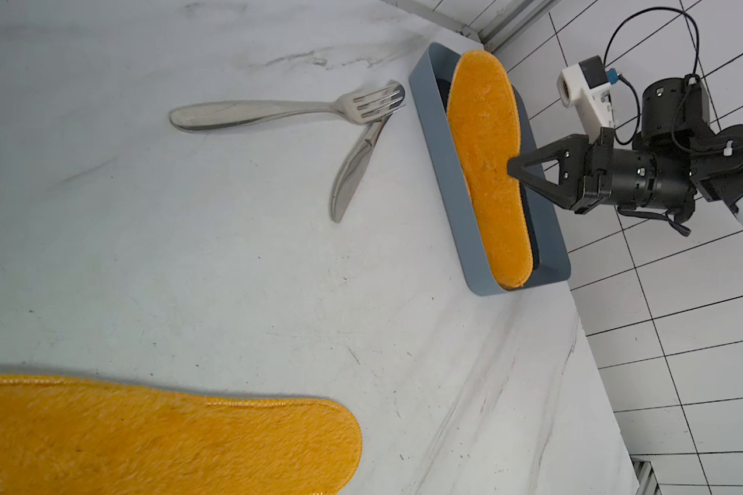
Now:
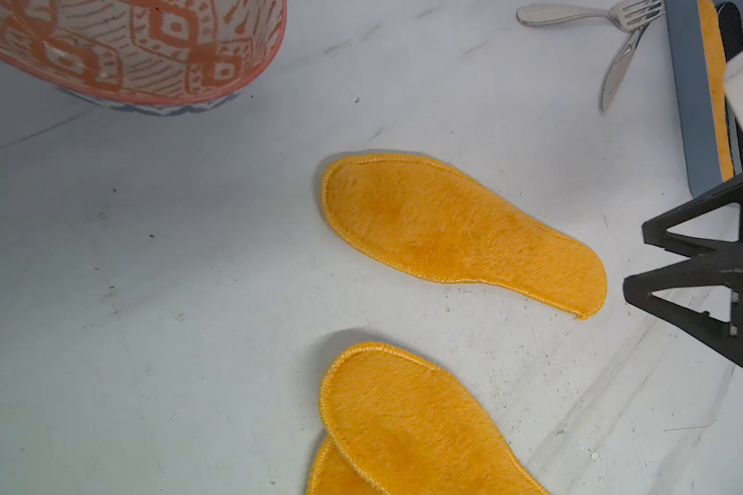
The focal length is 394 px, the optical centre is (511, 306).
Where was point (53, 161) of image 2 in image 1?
out of view
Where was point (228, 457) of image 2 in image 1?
out of view
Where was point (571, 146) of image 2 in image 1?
[289, 275]
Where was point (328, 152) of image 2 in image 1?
out of view
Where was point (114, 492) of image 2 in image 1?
out of view
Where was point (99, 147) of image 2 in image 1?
out of view
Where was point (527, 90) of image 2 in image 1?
[199, 218]
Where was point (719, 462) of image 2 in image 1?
out of view
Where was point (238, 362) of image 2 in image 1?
out of view
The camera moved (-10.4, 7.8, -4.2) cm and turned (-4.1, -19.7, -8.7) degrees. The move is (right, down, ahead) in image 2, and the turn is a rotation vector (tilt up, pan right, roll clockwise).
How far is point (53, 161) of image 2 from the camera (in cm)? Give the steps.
In image 1: out of view, so can't triangulate
Depth ≈ 17.3 cm
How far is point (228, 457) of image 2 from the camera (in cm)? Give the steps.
In image 1: out of view, so can't triangulate
Depth ≈ 19.9 cm
